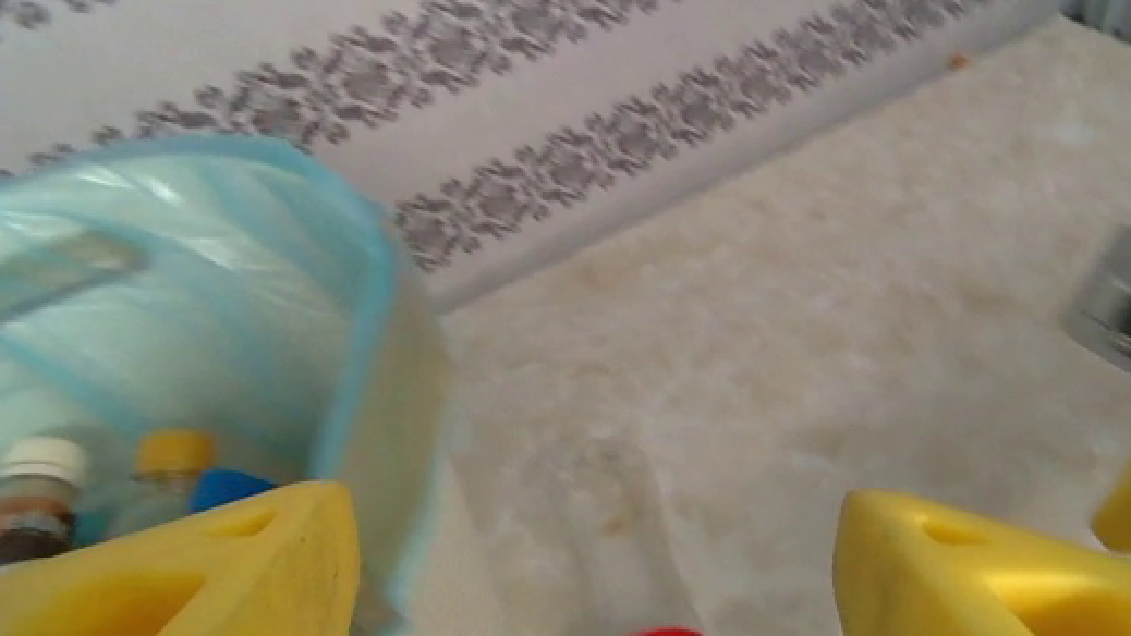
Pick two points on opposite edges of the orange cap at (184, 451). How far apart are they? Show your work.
True span ≈ 3.1 cm
Edge pixels: (138, 451), (214, 451)
Apparent span = 214 - 138 = 76 px
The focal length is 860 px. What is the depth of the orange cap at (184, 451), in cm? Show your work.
Distance = focal length × true span / apparent span = 860 × 3.1 / 76 = 35.1 cm
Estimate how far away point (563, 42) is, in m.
0.60
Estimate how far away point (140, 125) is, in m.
0.49
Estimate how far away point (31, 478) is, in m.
0.35
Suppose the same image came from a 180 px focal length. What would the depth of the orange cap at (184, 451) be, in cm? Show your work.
Distance = focal length × true span / apparent span = 180 × 3.1 / 76 = 7.3 cm
